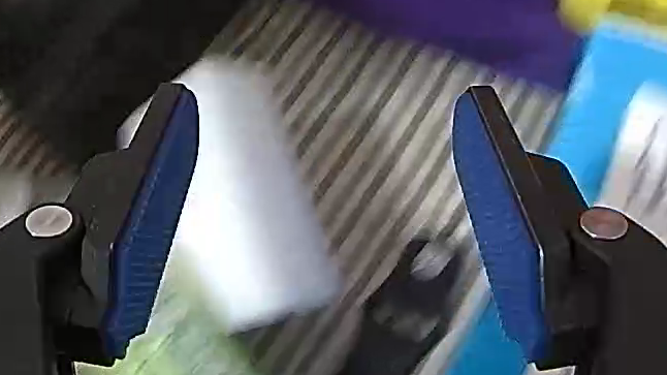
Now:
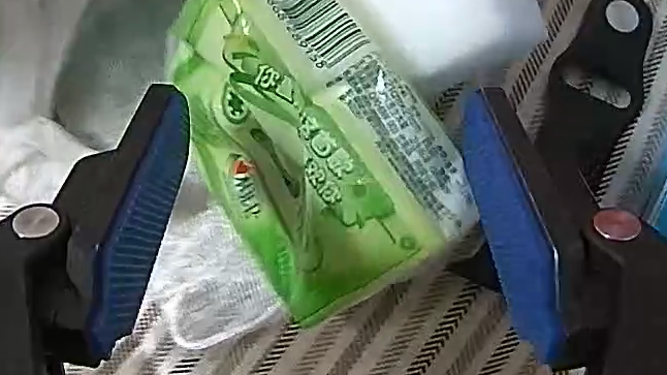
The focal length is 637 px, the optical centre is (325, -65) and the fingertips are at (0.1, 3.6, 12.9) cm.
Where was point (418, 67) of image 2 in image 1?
[228, 319]
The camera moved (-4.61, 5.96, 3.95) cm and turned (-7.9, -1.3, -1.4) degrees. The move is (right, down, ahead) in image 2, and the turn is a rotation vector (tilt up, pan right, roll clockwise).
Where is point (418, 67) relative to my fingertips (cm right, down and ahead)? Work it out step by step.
In image 1: (228, 319)
Lens distortion: too large to triangulate
Estimated depth ≈ 13.2 cm
Right of the camera = (x - centre x) · depth / focal length = (418 - 325) · 13.2 / 637 = 1.9 cm
Down from the camera = (y - centre y) · depth / focal length = (67 - (-65)) · 13.2 / 637 = 2.7 cm
From the fingertips = (right, down, depth) - fingertips = (1.9, 2.7, 13.2) - (0.1, 3.6, 12.9) = (1.8, -0.9, 0.3) cm
Between the fingers? yes
